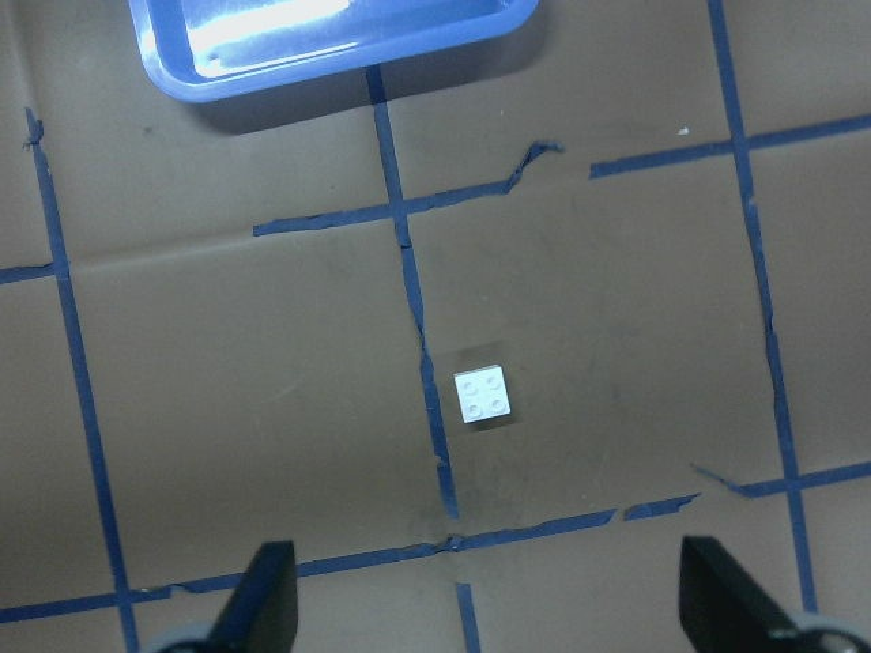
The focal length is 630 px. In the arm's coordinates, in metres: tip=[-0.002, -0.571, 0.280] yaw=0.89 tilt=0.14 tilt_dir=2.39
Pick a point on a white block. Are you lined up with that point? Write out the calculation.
White block: at (482, 393)
Where the gripper would land: (454, 419)
Offset right in the picture ≈ 0.019 m
Offset up in the picture ≈ 0.019 m
Picture right, in the arm's axes = (cos(yaw), sin(yaw)) = (cos(0.89), sin(0.89)) = (0.629, 0.777)
Picture up, in the arm's axes = (-sin(yaw), cos(yaw)) = (-0.777, 0.629)
Move = offset right × picture right + offset up × picture up = 0.019 × (0.629, 0.777) + 0.019 × (-0.777, 0.629) = (-0.003, 0.027) m
New position = tip + move = (-0.002, -0.571) + (-0.003, 0.027) = (-0.005, -0.544) m
Distance to move = √((-0.003)² + 0.027²) = 0.027 m
Lined up (within 0.02 m)? 0.027 ≥ 0.02, so no
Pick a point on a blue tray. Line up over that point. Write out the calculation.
Blue tray: at (207, 51)
Where the gripper would land: (454, 419)
Offset right in the picture ≈ -0.163 m
Offset up in the picture ≈ 0.259 m
Picture right, in the arm's axes = (cos(yaw), sin(yaw)) = (cos(0.89), sin(0.89)) = (0.629, 0.777)
Picture up, in the arm's axes = (-sin(yaw), cos(yaw)) = (-0.777, 0.629)
Move = offset right × picture right + offset up × picture up = -0.163 × (0.629, 0.777) + 0.259 × (-0.777, 0.629) = (-0.304, 0.036) m
New position = tip + move = (-0.002, -0.571) + (-0.304, 0.036) = (-0.306, -0.535) m
Distance to move = √((-0.304)² + 0.036²) = 0.306 m
Lined up already (within 0.02 m)? 0.306 ≥ 0.02, so no
